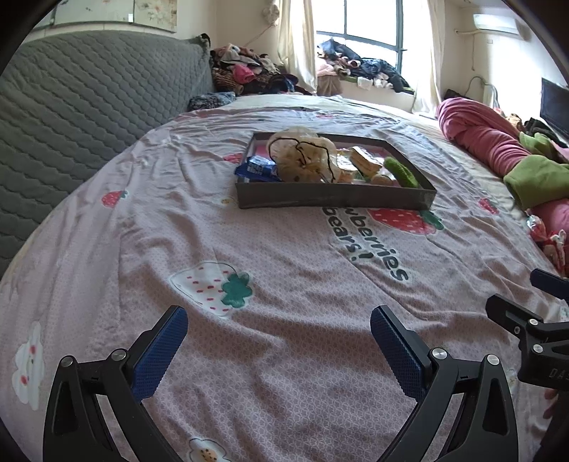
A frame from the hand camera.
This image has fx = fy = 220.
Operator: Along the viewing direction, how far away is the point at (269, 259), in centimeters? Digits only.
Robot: 21
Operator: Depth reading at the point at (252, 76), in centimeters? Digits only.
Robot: 134
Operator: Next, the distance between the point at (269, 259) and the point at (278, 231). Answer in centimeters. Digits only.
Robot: 5
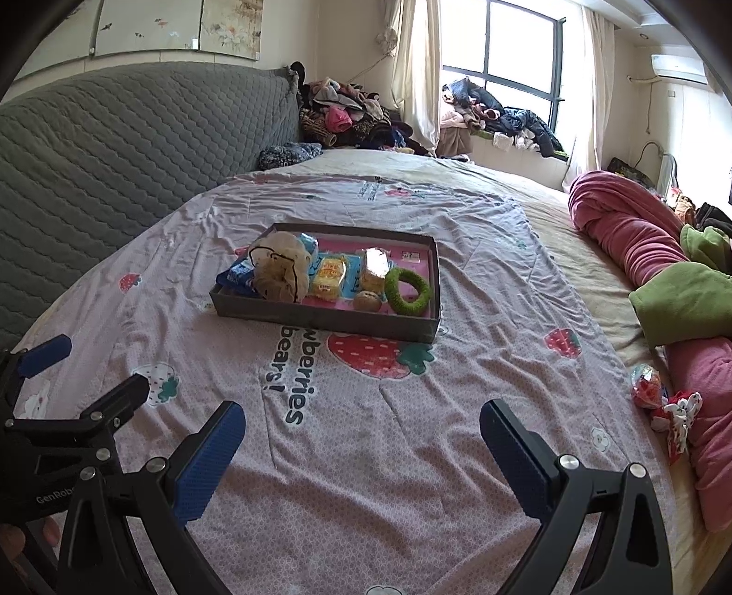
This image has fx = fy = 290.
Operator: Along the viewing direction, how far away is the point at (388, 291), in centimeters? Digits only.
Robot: 34
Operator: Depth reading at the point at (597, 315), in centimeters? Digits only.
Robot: 39
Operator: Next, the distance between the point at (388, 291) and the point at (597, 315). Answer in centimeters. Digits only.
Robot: 40
